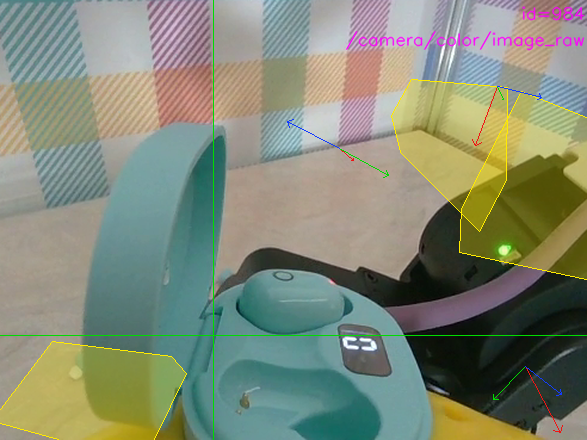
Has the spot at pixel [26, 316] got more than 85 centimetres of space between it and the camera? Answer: nope
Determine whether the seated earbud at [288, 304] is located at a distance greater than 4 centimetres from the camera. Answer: yep
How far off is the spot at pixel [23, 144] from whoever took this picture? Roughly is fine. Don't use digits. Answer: sixty-two centimetres
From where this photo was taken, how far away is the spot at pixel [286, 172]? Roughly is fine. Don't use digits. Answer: seventy-nine centimetres
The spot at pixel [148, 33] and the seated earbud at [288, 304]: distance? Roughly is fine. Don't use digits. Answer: sixty-four centimetres
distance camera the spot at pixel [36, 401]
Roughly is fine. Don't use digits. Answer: forty centimetres
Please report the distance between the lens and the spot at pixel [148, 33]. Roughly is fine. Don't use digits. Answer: sixty-four centimetres
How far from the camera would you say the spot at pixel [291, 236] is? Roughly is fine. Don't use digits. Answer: sixty-three centimetres
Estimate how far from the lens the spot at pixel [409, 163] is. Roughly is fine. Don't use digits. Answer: eighty-six centimetres
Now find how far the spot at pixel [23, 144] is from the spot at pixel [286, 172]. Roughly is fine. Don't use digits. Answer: thirty-eight centimetres
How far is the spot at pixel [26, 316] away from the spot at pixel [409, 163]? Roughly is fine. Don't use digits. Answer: sixty-five centimetres
